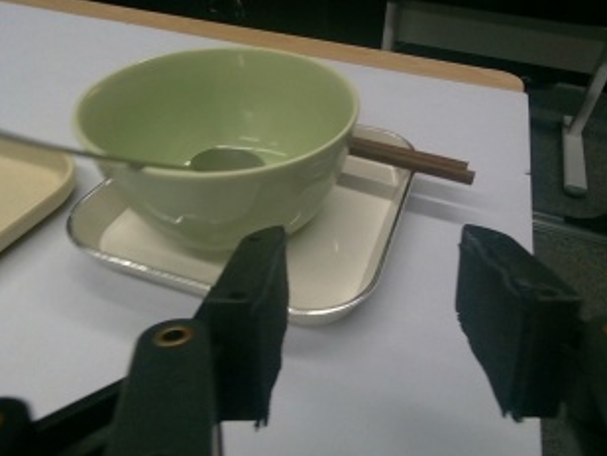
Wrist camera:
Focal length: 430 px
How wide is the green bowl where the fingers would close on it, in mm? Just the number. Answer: 99
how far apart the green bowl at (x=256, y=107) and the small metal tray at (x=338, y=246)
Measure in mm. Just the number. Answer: 96
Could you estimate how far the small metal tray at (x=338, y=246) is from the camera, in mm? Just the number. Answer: 220
